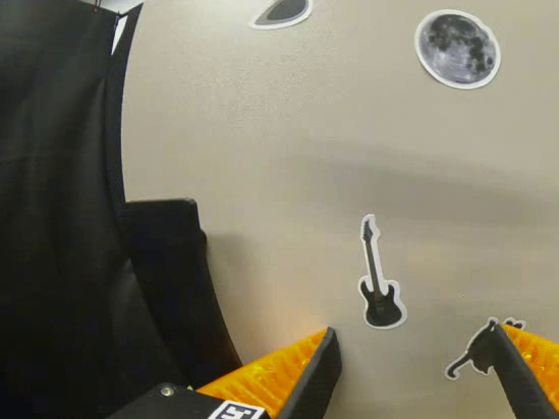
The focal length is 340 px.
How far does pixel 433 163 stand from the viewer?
5.02 inches

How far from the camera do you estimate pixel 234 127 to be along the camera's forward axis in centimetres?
13.7

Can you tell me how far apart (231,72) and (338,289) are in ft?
0.391

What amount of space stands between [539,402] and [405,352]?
0.090 metres

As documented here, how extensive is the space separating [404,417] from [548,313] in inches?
4.56

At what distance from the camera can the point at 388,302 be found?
0.459 feet

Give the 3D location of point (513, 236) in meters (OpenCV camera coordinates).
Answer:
(0.112, 0.018, 0.127)

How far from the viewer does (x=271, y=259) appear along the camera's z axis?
0.143m

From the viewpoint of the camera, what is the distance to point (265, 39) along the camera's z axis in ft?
0.424

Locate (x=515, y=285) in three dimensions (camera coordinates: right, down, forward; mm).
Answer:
(117, 49, 131)

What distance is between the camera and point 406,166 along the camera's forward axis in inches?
5.09

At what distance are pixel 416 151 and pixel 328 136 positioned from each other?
3.9 centimetres

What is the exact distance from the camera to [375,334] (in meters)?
0.144

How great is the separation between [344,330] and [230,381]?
0.228ft

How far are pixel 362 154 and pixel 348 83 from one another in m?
0.036

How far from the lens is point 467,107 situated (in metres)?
0.121

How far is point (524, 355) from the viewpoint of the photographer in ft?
0.285

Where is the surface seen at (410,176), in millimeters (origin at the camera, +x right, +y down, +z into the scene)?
(56, -16, 130)
